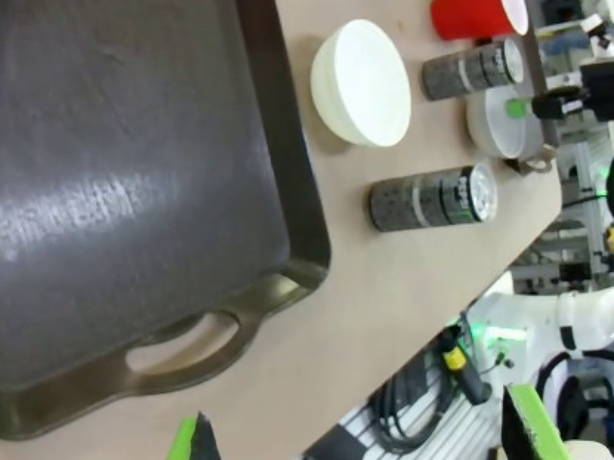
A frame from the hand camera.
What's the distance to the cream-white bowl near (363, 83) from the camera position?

about 17.0 in

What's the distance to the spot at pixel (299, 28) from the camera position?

about 17.8 in

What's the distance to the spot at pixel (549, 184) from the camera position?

about 40.5 in

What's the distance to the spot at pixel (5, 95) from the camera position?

about 9.9 in

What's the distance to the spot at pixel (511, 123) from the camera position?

about 28.1 in

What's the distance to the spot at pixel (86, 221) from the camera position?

about 11.4 in

